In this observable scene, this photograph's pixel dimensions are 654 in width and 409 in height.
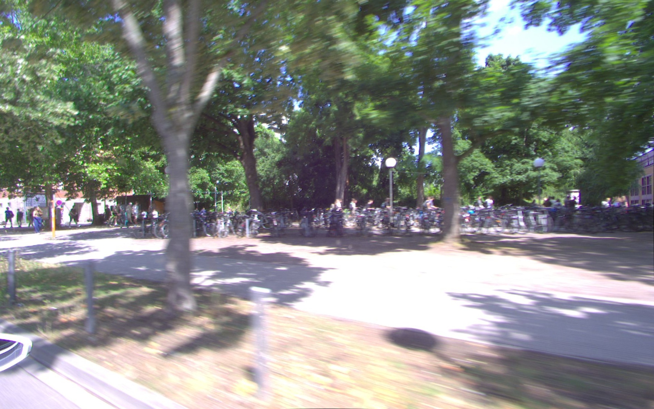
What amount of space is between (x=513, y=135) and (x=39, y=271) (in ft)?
41.5

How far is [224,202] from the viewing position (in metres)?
37.7

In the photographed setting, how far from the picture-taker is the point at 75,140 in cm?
1699

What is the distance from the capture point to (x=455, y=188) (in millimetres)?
9475

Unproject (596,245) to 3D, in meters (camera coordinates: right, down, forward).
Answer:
(8.10, 1.00, 10.06)

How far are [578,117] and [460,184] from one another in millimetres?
3312

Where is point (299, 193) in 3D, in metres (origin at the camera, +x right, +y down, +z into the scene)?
(-3.08, -1.85, 36.81)

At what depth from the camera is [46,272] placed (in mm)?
7367

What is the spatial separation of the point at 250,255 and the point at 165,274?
8.98ft

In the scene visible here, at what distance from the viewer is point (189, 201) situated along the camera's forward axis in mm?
4246

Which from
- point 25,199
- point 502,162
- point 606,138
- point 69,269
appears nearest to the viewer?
point 69,269

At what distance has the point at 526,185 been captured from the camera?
95.3 feet

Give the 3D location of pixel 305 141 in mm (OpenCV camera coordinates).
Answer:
(-1789, -5322, 26692)

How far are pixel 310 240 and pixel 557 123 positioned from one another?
28.4 ft

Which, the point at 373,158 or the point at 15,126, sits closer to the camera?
the point at 15,126

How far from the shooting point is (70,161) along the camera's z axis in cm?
2798

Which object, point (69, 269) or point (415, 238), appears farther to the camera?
point (415, 238)

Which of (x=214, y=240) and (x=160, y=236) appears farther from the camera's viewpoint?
(x=160, y=236)

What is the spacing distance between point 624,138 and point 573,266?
50.7 ft

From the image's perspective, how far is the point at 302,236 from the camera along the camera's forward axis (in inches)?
561

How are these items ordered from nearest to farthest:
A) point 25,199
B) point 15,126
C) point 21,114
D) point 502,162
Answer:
point 21,114 < point 15,126 < point 502,162 < point 25,199

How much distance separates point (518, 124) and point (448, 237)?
3479mm

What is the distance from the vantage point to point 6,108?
7.79m
